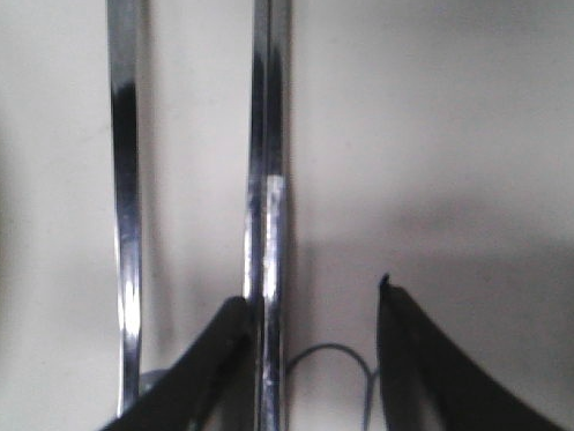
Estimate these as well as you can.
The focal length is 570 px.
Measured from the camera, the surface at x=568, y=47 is 0.14 metres away.
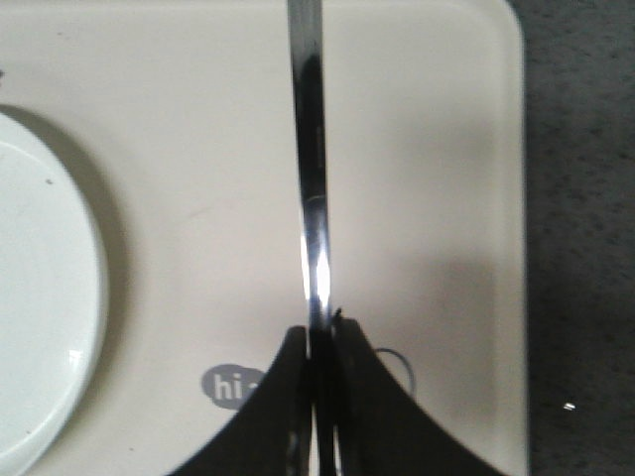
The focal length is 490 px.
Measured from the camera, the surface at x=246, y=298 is 0.21 metres away.
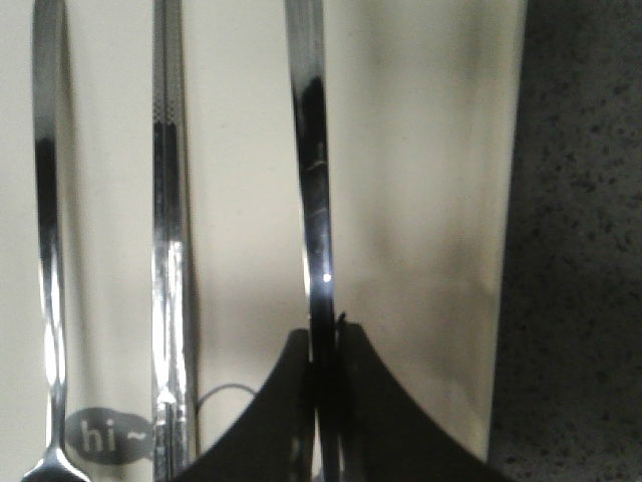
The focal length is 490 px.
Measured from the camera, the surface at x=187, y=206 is 0.15 metres away.
